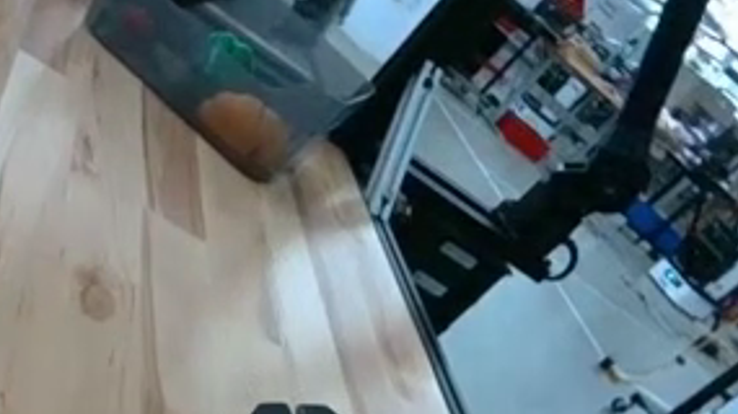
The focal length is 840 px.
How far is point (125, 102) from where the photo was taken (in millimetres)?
548

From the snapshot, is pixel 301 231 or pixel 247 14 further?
pixel 247 14

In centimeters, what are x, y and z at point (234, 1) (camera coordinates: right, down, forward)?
(-10.9, -16.3, 67.9)

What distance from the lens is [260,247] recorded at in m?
0.522

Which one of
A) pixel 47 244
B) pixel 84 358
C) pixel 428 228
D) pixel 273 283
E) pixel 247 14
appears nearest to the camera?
pixel 84 358

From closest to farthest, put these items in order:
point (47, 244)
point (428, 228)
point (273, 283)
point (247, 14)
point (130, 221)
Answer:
1. point (47, 244)
2. point (130, 221)
3. point (273, 283)
4. point (247, 14)
5. point (428, 228)

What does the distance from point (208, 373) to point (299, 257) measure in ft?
0.601

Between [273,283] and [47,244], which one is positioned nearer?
[47,244]

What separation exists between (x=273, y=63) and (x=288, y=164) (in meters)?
0.072

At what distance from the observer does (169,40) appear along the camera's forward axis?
0.590 meters

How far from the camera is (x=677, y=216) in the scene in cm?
496.1

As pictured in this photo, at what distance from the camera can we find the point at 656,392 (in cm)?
446.1

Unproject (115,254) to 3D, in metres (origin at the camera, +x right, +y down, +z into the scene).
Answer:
(-0.123, 0.023, 0.394)

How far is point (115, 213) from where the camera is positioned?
425 mm

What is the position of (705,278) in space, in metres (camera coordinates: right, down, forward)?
(1.754, 0.394, 4.760)

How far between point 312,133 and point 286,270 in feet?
0.435

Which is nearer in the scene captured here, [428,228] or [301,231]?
[301,231]

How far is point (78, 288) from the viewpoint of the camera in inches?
13.86

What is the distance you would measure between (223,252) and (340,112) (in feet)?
0.594

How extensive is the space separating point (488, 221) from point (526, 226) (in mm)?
42

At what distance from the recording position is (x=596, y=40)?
484.7 cm

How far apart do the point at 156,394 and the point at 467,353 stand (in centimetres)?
304.9

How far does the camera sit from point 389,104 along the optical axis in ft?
2.644
